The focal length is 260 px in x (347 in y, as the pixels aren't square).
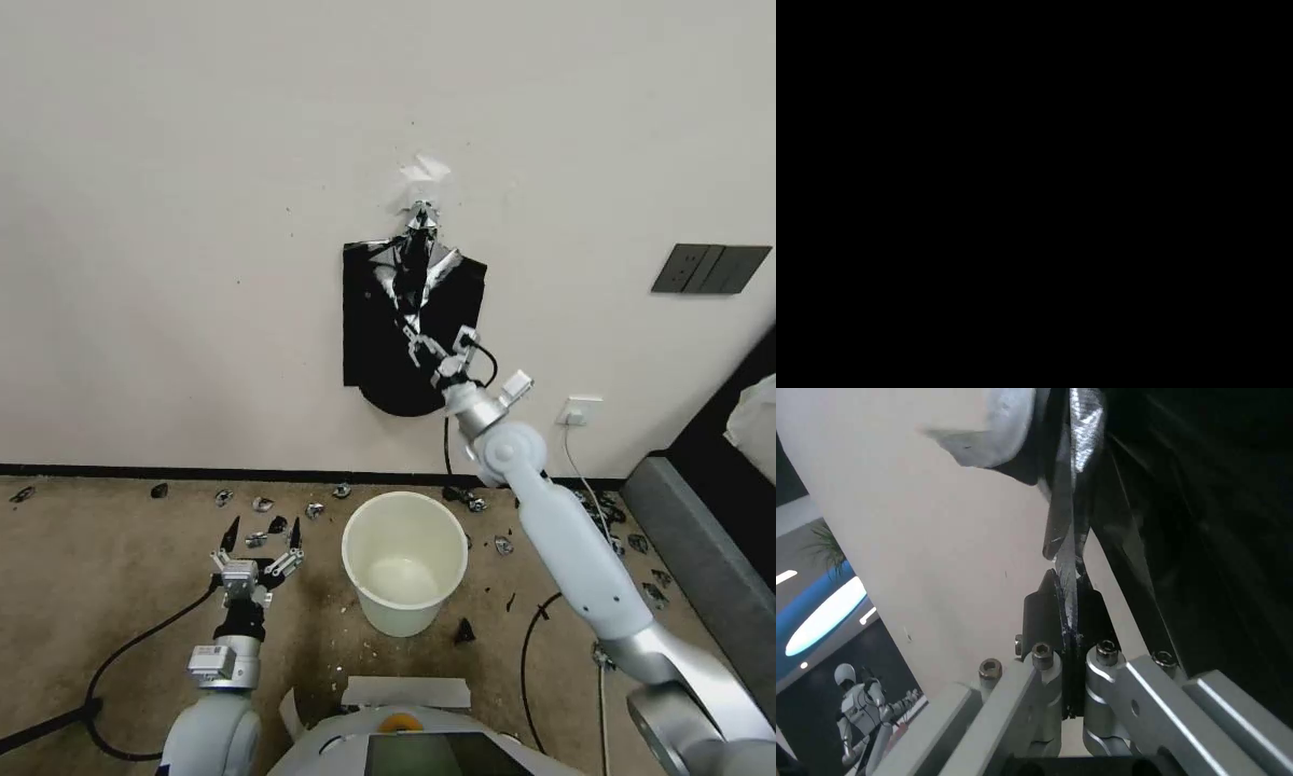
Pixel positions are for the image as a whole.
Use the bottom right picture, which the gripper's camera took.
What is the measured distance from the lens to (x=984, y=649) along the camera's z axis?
69.6 centimetres

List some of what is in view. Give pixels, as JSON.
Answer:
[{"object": "trash bag", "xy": [1071, 517]}]

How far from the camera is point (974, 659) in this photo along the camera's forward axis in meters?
0.776

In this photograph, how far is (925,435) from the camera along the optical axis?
20.23 inches
